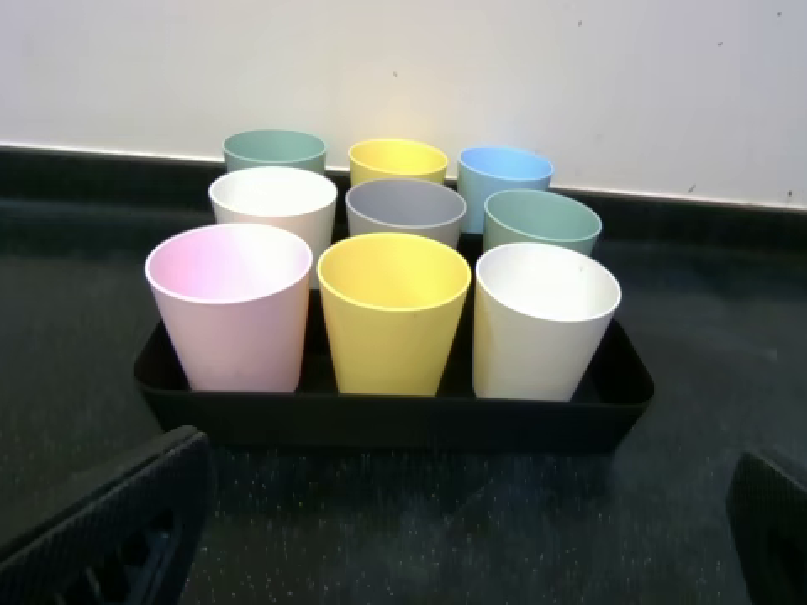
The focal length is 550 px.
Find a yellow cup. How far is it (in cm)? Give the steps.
Location: (395, 278)
Endpoints: (395, 234), (395, 394)
Size in the image = 394 - 234 = 160 px
Actual size ≈ 8.3 cm
Depth = focal length · actual size / size in the image = 550 · 8.3 / 160 = 28.5 cm
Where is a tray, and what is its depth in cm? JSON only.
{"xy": [313, 417], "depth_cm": 26.6}
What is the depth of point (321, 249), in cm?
34.4
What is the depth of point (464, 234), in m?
0.40
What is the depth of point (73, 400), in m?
0.29
